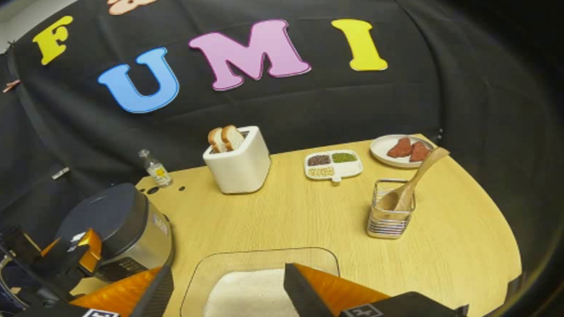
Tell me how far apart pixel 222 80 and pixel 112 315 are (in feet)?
2.575

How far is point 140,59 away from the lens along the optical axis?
61.1 cm

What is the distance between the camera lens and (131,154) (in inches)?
32.36

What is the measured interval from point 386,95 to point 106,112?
3.893ft

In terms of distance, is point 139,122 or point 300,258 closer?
point 300,258

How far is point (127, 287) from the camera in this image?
78 mm

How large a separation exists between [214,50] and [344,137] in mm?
601

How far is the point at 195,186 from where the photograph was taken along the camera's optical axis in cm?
70.0

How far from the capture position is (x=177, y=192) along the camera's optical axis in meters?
0.692

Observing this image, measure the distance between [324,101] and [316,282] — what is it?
74.4 centimetres

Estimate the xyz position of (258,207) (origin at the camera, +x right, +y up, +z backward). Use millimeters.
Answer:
(-58, -139, -533)

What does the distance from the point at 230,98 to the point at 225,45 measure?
234 millimetres

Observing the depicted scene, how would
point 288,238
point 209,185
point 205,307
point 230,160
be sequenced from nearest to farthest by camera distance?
point 205,307 < point 288,238 < point 230,160 < point 209,185

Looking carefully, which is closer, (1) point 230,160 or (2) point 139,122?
(1) point 230,160

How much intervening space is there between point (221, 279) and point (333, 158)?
0.485 m

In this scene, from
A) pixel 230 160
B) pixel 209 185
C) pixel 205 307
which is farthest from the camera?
pixel 209 185

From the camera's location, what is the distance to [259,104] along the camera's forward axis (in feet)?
2.527

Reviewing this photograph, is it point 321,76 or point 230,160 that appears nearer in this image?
point 230,160

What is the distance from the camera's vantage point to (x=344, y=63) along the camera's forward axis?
0.679 meters

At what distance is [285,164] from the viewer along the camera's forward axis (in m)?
0.698

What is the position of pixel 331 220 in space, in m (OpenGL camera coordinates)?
(0.113, -0.143, -0.446)

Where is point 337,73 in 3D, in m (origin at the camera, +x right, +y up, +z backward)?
(0.222, 0.351, -0.702)

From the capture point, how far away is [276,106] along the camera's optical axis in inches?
30.61
